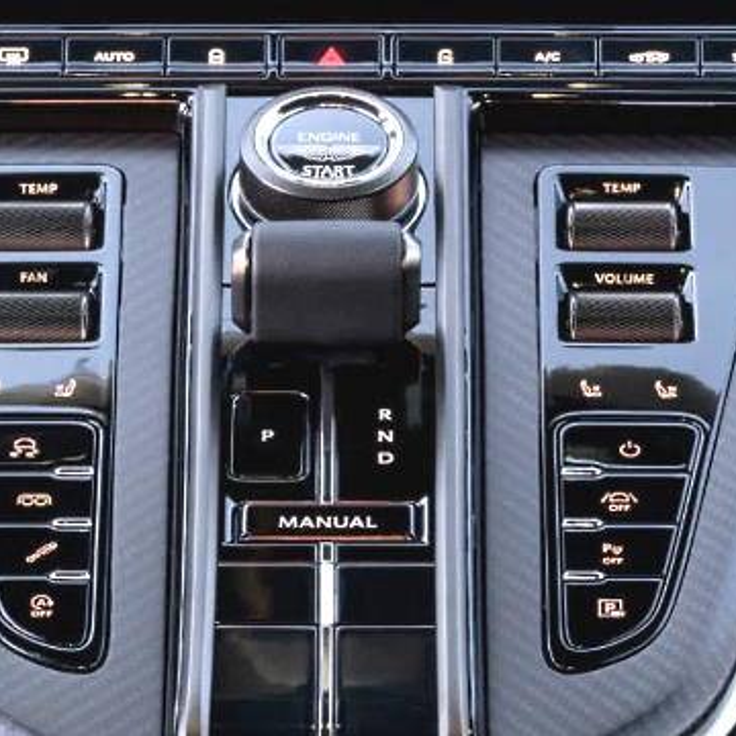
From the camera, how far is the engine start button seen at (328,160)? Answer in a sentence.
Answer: Relative to the camera, the engine start button seen at (328,160) sits at a depth of 90.5 cm.
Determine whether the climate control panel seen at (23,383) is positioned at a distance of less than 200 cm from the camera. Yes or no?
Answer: Yes
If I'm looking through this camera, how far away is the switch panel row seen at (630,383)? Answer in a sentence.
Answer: The camera's distance to the switch panel row seen at (630,383) comes out to 90.3 cm.
